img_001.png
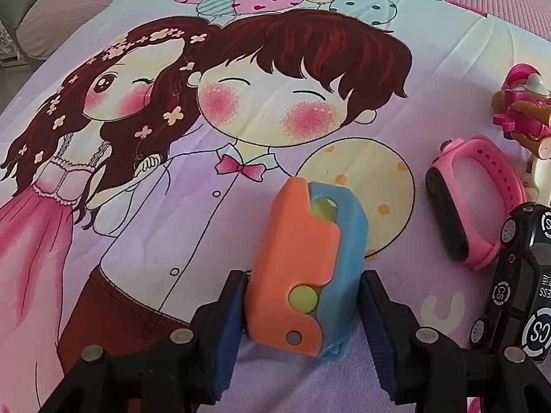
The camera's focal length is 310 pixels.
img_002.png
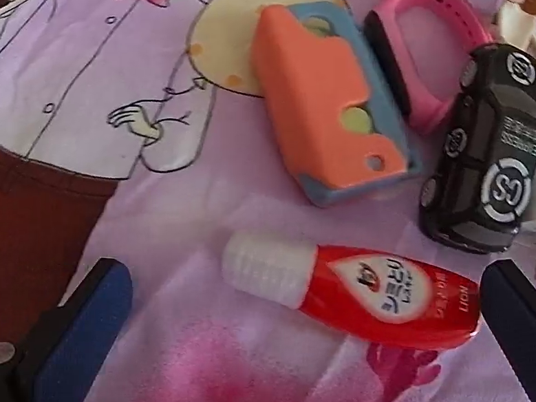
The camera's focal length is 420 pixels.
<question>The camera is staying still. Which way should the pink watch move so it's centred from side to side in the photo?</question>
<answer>left</answer>
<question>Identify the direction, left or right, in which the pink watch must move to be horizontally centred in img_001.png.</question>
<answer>left</answer>
